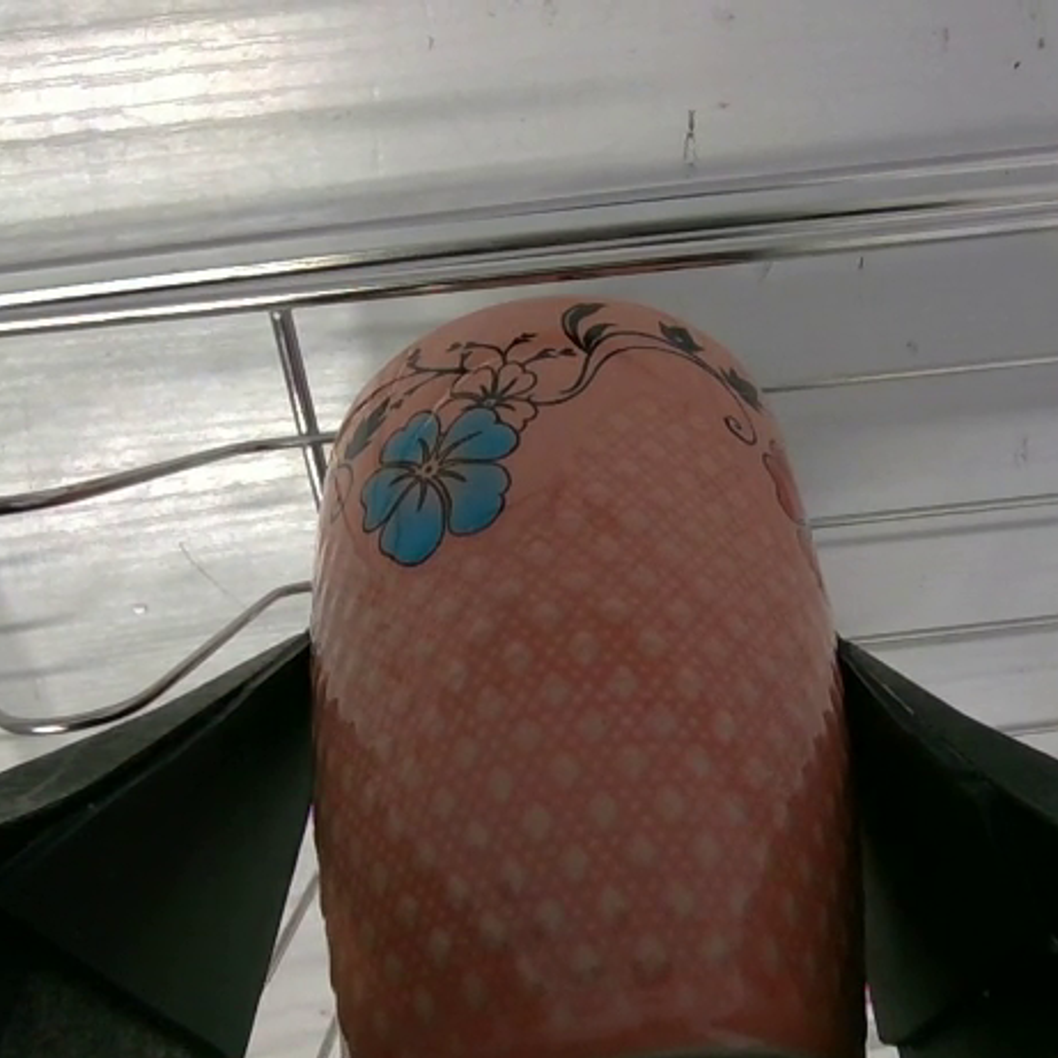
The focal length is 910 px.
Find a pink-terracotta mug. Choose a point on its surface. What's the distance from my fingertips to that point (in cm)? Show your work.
Where the fingertips would meet: at (569, 658), depth ≈ 14.9 cm
Pink-terracotta mug: at (590, 850), depth ≈ 8.3 cm
Ahead = object depth − fingertip depth = 8.3 − 14.9 = -6.6 cm
Right of the fingertips ≈ 0.4 cm
Down from the fingertips ≈ 1.0 cm
Distance = √(ahead² + right² + down²) = √((-6.6)² + 0.4² + 1.0²) = 6.7 cm
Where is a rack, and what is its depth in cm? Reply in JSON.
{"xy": [749, 219], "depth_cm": 18.0}
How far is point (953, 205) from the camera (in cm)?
18.2
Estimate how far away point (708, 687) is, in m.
0.094
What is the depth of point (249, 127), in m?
0.167
